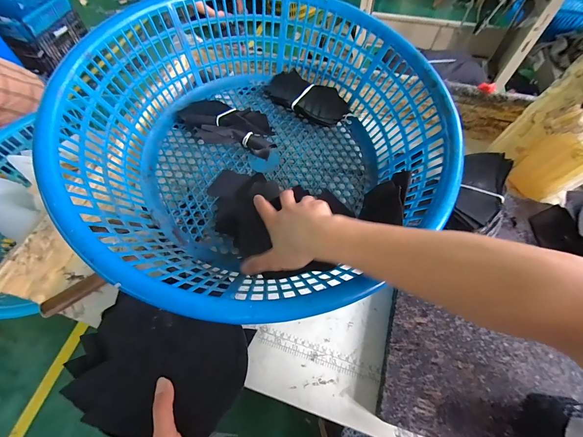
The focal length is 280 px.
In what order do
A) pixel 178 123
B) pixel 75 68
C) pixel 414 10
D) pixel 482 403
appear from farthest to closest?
pixel 414 10, pixel 178 123, pixel 75 68, pixel 482 403

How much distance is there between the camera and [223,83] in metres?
0.544

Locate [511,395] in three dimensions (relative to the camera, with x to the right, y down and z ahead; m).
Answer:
(0.254, 0.204, 0.322)

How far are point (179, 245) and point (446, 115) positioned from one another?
0.427 metres

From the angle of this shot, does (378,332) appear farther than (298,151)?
No

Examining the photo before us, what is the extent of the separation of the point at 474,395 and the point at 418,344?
0.244ft

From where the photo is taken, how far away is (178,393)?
327 millimetres

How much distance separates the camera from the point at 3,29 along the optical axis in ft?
4.962

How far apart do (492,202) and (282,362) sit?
0.368 metres

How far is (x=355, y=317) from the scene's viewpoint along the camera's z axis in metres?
0.393

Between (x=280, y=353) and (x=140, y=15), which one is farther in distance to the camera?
(x=140, y=15)

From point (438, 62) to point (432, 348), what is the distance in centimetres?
112.9

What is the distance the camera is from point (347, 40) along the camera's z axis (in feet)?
1.635

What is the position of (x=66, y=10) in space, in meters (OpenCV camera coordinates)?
(-1.377, -1.275, 1.712)

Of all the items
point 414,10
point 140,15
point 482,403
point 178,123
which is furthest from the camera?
point 414,10

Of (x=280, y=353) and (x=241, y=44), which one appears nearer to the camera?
(x=280, y=353)

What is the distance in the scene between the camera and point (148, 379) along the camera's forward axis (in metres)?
0.317

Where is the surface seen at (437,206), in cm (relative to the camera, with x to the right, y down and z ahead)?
(17.4, -1.4, 33.1)

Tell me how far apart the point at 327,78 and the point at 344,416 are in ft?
1.811

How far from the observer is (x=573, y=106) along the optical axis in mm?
368

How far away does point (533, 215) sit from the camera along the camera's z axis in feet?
1.409

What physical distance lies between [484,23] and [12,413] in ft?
7.973

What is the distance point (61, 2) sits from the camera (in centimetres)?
167.7
